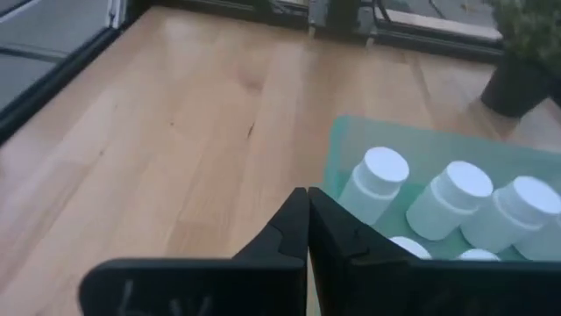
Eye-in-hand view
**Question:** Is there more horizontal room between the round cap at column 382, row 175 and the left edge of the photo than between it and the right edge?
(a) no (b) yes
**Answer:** (b) yes

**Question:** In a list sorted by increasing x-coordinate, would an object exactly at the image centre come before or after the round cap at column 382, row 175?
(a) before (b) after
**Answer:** (a) before

